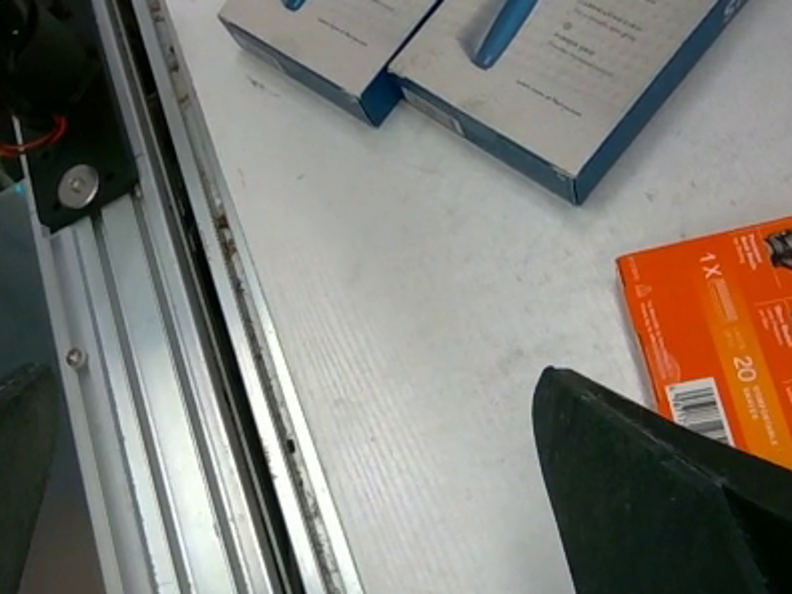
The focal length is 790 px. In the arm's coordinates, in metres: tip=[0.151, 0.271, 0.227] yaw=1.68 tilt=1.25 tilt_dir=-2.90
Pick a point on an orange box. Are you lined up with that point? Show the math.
Orange box: pixel (788, 332)
Going straight down, the gripper lands at: (486, 480)
Gap right in the image: about 0.122 m
Gap up in the image: about 0.047 m
Image right, in the arm's axes = (cos(yaw), sin(yaw)) = (cos(1.68), sin(1.68)) = (-0.109, 0.994)
Image up, in the arm's axes = (-sin(yaw), cos(yaw)) = (-0.994, -0.109)
Move = gap right * image right + gap up * image up = 0.122 * (-0.109, 0.994) + 0.047 * (-0.994, -0.109) = (-0.060, 0.116) m
New position = tip + move = (0.151, 0.271) + (-0.060, 0.116) = (0.091, 0.387) m
Distance to move = sqrt((-0.060)^2 + 0.116^2) = 0.131 m
Lined up (within 0.02 m)? 0.131 >= 0.02, so no
